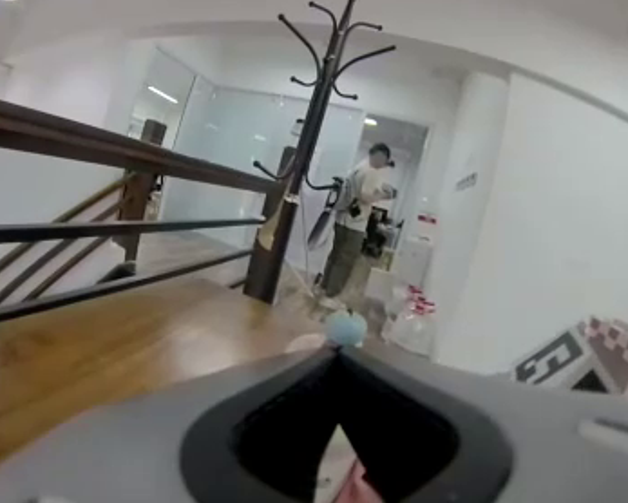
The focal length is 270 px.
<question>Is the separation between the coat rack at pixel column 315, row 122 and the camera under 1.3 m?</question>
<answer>Yes</answer>
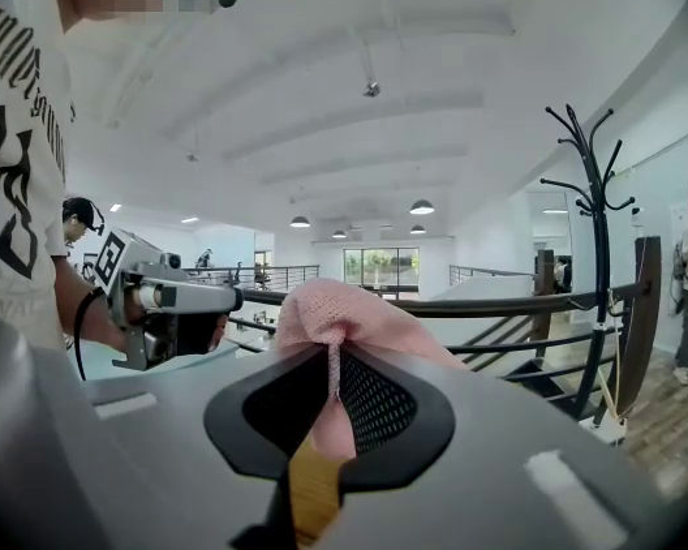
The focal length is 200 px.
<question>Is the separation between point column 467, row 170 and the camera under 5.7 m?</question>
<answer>Yes</answer>
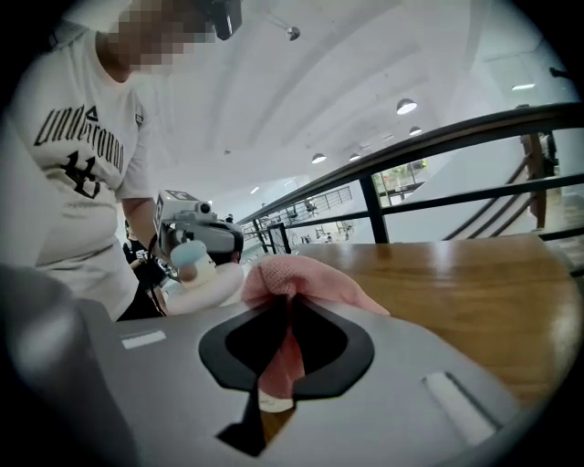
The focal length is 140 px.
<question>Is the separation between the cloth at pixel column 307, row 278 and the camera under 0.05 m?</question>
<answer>No</answer>
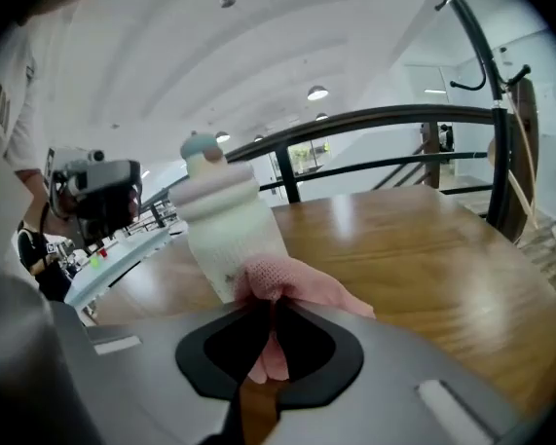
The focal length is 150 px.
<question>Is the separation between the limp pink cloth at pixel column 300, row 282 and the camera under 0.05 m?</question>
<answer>No</answer>
